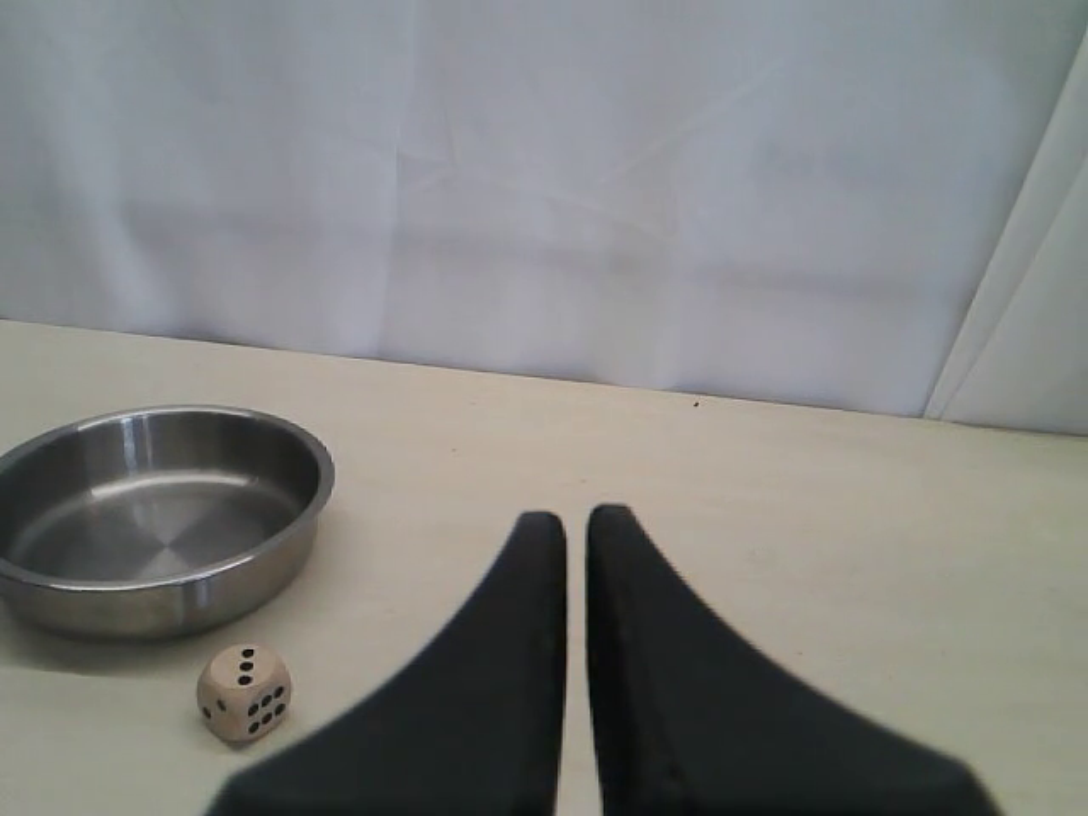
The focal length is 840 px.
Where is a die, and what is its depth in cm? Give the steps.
Pixel: (245, 694)
Opposite edges: (223, 649), (265, 733)
Size in the image = √((265 − 223)² + (733 − 649)²) = 94 px
True size ≈ 3.9 cm
Depth = focal length × true size ÷ size in the image = 840 × 3.9 ÷ 94 = 34.9 cm
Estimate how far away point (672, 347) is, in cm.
70.2
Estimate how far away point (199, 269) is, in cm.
69.5
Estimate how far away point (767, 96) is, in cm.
61.0
